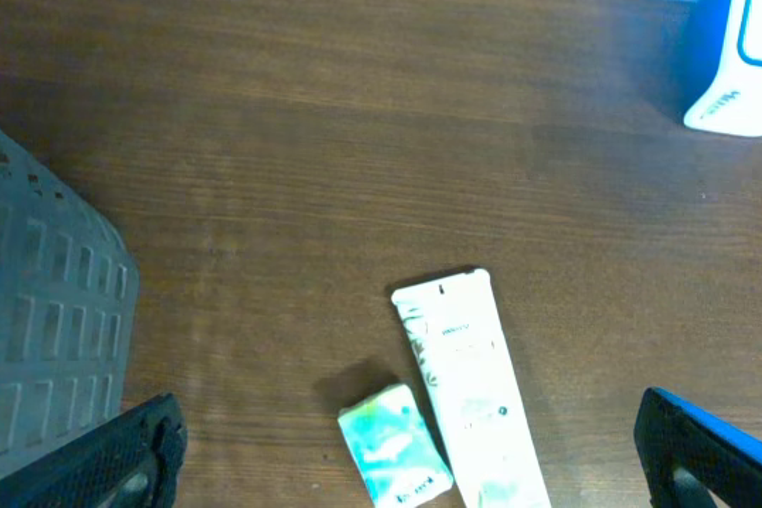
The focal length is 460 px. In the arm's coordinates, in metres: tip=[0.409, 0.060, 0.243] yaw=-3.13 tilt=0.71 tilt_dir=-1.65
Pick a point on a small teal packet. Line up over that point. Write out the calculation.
Small teal packet: at (398, 459)
Spot straight below the gripper: (385, 385)
Gap right in the picture ≈ 0.009 m
Gap up in the picture ≈ -0.047 m
Picture right, in the arm's axes = (cos(yaw), sin(yaw)) = (cos(-3.13), sin(-3.13)) = (-1.000, -0.012)
Picture up, in the arm's axes = (-sin(yaw), cos(yaw)) = (0.012, -1.000)
Move = gap right × picture right + gap up × picture up = 0.009 × (-1.000, -0.012) + (-0.047) × (0.012, -1.000) = (-0.010, 0.047) m
Goal = tip + move = (0.409, 0.060) + (-0.010, 0.047) = (0.399, 0.107) m
Length of the move = √((-0.010)² + 0.047²) = 0.048 m
Lined up before moving (within 0.02 m)? 0.048 ≥ 0.02, so no
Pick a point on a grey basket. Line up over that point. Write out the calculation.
Grey basket: at (48, 273)
Spot straight below the gripper: (385, 385)
Gap right in the picture ≈ -0.162 m
Gap up in the picture ≈ 0.052 m
Picture right, in the arm's axes = (cos(yaw), sin(yaw)) = (cos(-3.13), sin(-3.13)) = (-1.000, -0.012)
Picture up, in the arm's axes = (-sin(yaw), cos(yaw)) = (0.012, -1.000)
Move = gap right × picture right + gap up × picture up = -0.162 × (-1.000, -0.012) + 0.052 × (0.012, -1.000) = (0.163, -0.050) m
Goal = tip + move = (0.409, 0.060) + (0.163, -0.050) = (0.572, 0.010) m
Length of the move = √(0.163² + (-0.050)²) = 0.170 m
Lined up before moving (within 0.02 m)? 0.170 ≥ 0.02, so no
